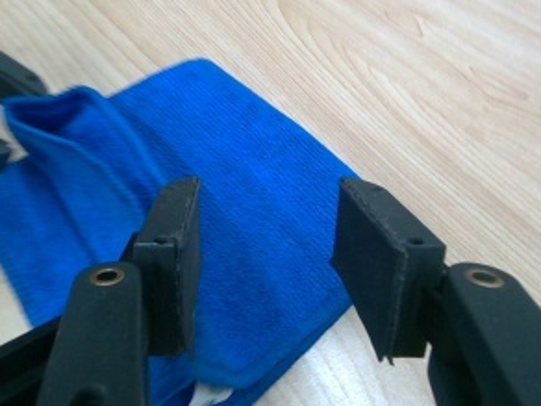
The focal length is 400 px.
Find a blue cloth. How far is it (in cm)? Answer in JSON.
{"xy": [60, 210], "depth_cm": 17.5}
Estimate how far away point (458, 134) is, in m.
0.218
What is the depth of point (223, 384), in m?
0.136
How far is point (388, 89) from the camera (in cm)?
23.7
